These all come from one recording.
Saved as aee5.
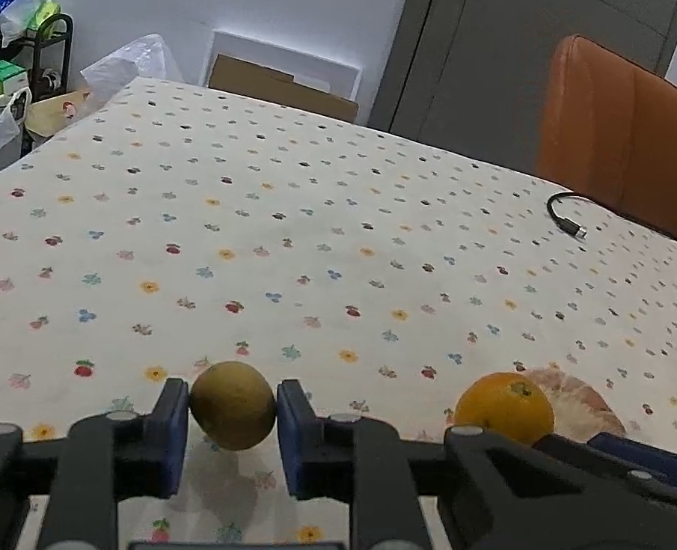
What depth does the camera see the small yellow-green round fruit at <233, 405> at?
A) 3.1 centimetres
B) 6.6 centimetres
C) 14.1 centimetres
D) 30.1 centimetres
C) 14.1 centimetres
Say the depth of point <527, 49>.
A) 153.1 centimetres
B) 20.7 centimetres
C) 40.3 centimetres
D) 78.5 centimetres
A) 153.1 centimetres
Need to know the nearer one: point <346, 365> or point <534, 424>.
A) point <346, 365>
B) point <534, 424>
B) point <534, 424>
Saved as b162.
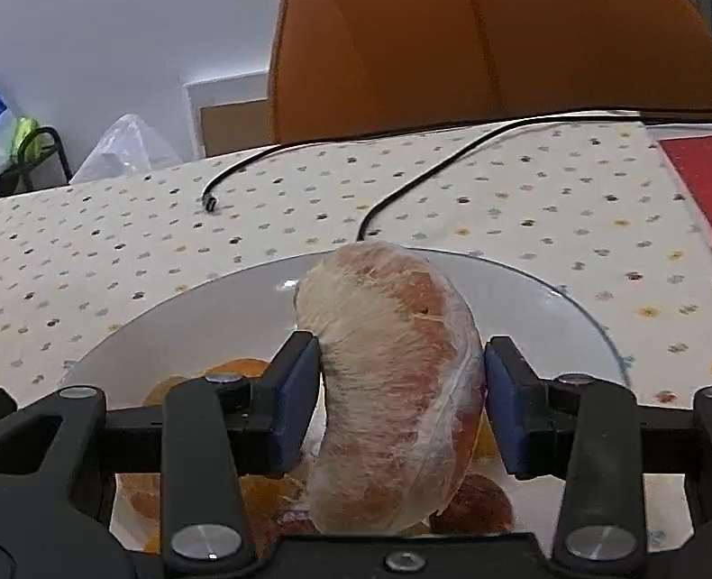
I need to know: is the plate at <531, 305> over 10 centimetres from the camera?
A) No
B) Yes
B) Yes
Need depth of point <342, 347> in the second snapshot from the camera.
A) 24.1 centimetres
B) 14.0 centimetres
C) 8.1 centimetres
B) 14.0 centimetres
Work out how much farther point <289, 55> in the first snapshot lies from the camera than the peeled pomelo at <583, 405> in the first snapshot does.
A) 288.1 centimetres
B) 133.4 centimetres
B) 133.4 centimetres
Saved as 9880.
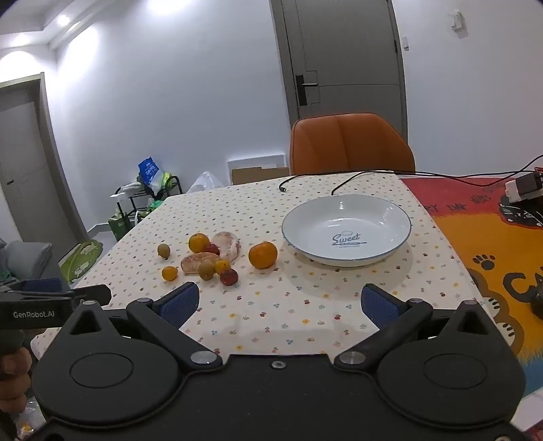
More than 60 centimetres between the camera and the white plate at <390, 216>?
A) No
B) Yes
A) No
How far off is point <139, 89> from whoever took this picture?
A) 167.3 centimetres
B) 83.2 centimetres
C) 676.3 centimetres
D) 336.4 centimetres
A) 167.3 centimetres
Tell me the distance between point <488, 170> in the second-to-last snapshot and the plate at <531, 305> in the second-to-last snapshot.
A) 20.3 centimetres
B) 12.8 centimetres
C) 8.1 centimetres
A) 20.3 centimetres
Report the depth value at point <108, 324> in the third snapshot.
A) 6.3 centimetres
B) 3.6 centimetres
A) 6.3 centimetres
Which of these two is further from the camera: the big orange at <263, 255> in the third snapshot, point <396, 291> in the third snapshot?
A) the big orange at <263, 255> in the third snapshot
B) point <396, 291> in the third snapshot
A) the big orange at <263, 255> in the third snapshot
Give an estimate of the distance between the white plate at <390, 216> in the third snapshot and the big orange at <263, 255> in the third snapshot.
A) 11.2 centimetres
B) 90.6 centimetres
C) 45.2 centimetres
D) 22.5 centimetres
D) 22.5 centimetres
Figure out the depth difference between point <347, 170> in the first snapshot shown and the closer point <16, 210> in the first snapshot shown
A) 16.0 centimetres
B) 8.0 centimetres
A) 16.0 centimetres
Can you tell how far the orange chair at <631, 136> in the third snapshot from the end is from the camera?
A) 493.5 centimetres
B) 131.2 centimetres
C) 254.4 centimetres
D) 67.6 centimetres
D) 67.6 centimetres
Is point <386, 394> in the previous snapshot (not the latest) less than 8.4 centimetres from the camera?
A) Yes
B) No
B) No
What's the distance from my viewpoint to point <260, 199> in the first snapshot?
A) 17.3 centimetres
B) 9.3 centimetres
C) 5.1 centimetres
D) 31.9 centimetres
D) 31.9 centimetres
